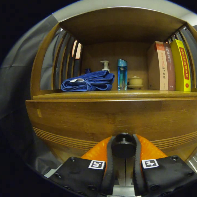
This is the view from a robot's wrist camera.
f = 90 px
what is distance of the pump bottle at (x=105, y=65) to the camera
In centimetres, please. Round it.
48
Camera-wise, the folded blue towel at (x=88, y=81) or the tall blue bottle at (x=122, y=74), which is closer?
folded blue towel
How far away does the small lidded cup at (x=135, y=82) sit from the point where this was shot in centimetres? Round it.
40
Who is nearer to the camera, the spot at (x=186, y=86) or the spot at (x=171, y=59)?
spot at (x=186, y=86)
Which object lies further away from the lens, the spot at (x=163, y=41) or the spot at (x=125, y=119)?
spot at (x=163, y=41)
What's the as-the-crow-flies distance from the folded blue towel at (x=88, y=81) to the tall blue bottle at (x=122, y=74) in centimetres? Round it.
24
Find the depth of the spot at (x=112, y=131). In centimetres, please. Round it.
16
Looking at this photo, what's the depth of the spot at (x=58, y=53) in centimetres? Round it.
32
